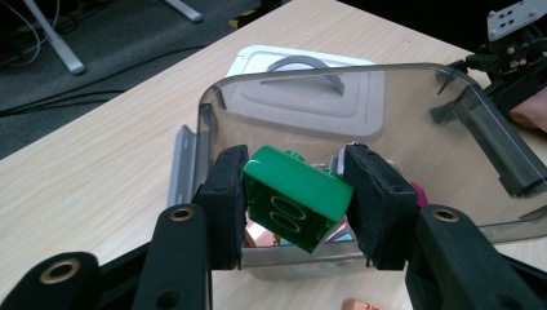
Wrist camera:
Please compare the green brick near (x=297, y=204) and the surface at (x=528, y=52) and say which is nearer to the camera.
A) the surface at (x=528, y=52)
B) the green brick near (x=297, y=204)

B

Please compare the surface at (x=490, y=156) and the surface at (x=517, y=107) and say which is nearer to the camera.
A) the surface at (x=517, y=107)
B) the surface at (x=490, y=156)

B

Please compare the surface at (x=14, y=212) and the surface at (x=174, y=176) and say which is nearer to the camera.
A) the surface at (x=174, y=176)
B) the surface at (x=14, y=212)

A

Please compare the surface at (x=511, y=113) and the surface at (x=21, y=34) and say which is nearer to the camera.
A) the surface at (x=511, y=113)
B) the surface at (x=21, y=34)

A

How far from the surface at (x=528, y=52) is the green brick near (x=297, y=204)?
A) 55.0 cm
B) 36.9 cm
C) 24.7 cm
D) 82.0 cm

B

